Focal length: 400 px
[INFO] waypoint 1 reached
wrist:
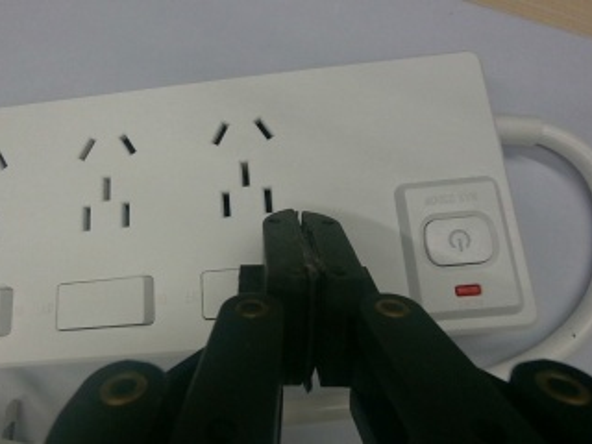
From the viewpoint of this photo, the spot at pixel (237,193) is 4.7 inches away.
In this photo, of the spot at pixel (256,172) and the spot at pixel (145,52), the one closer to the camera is the spot at pixel (256,172).
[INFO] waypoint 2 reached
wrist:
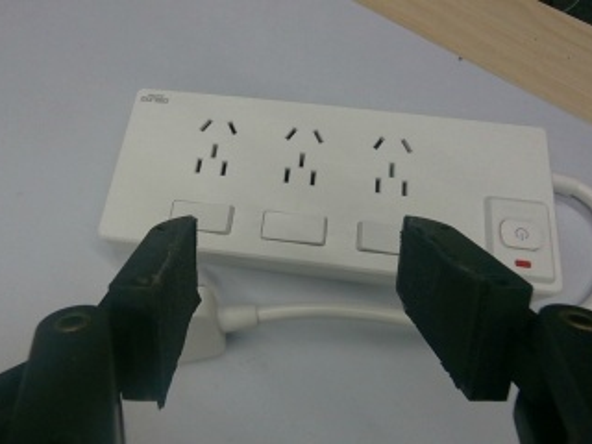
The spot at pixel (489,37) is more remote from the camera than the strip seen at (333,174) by 3.5 inches.
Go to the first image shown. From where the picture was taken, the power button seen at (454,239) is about 4.5 inches away.
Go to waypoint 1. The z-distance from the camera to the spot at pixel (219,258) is 4.5 inches.
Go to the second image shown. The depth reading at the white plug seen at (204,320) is 6.4 inches.
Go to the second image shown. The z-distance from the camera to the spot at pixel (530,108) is 9.6 inches.
